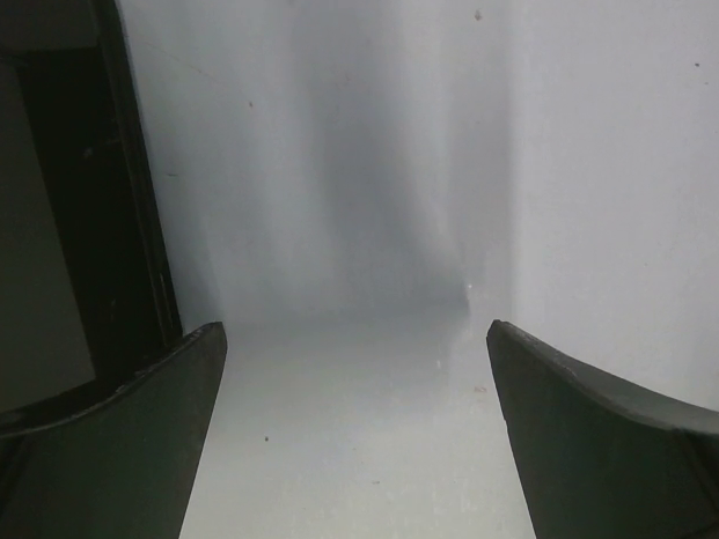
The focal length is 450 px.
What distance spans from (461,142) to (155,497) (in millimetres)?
131

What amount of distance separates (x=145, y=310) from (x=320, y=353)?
0.059 meters

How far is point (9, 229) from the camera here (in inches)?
4.95

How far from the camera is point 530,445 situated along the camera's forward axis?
0.368ft

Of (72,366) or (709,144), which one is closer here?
(72,366)

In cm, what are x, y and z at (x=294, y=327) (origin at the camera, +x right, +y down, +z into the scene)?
(-2.2, 2.0, 15.6)

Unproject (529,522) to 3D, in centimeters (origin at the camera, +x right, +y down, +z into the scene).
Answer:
(7.3, 10.9, 19.3)

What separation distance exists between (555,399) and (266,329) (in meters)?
0.094

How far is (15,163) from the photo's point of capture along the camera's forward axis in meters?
0.123

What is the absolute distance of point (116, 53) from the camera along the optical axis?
0.405 feet

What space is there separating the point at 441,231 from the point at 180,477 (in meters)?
0.107

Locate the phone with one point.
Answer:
[56,220]

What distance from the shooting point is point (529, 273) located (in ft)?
0.537

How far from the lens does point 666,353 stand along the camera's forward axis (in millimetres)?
181

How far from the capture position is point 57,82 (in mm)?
122

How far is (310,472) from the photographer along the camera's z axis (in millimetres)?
171

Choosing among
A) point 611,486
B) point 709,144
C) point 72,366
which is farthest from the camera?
point 709,144

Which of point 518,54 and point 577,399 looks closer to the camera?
point 577,399
